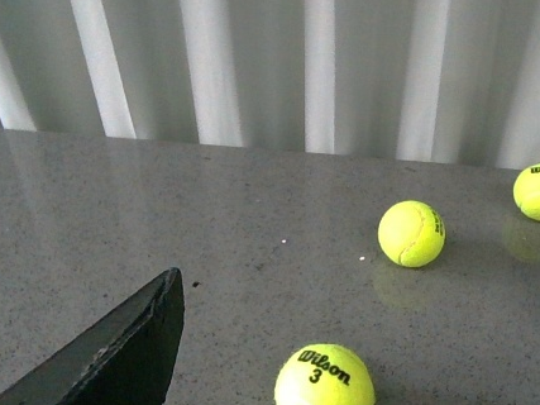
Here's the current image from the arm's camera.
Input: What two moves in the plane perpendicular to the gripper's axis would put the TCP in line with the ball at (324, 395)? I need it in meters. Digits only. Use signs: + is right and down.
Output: [-0.02, 0.21]
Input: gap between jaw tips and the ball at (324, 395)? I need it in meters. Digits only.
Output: 0.25
